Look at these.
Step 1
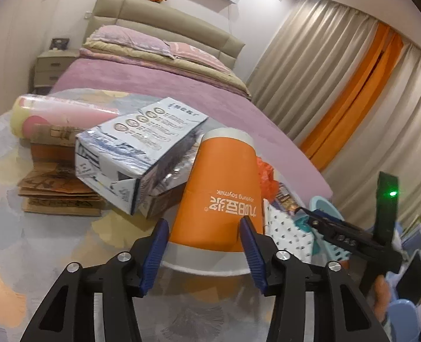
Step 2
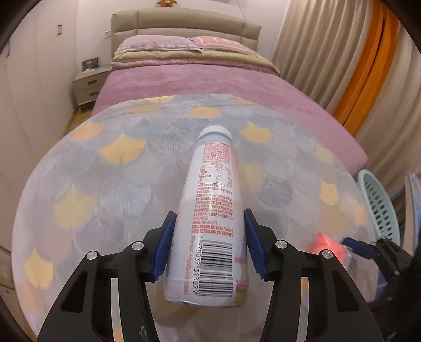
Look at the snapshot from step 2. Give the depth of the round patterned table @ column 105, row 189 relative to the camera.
Roughly 15 centimeters
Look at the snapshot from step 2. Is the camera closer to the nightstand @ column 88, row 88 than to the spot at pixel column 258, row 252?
No
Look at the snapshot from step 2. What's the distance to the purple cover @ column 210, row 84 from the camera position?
Roughly 85 centimeters
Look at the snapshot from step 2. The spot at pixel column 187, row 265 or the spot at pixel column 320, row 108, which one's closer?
The spot at pixel column 187, row 265
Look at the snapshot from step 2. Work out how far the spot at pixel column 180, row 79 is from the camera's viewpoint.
Roughly 85 centimeters
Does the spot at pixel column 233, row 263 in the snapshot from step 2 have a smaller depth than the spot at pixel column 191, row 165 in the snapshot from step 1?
Yes
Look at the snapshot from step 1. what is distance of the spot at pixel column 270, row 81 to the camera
Roughly 213 centimeters
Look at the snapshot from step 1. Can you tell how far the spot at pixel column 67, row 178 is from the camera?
Roughly 12 centimeters
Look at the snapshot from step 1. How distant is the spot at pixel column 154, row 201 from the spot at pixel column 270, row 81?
Roughly 250 centimeters
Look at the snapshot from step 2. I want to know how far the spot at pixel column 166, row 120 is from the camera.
Roughly 23 centimeters
